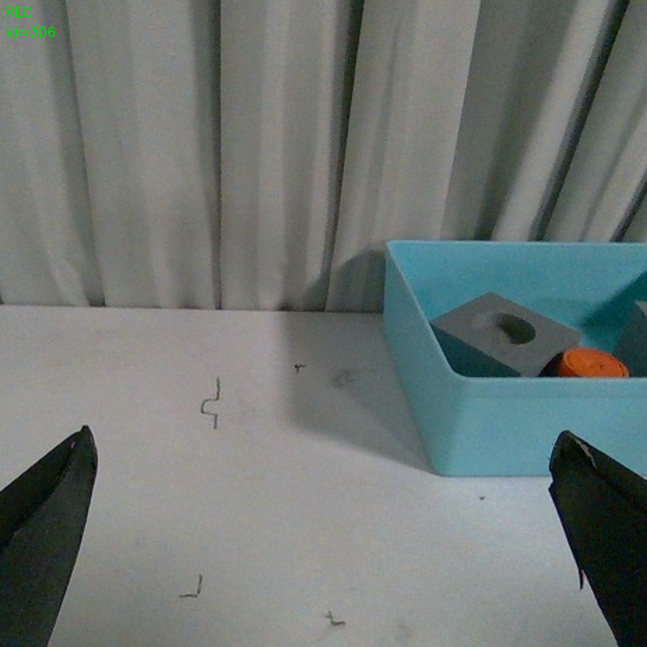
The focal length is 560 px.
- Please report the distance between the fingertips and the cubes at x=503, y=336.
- Looks like 41.1 cm.
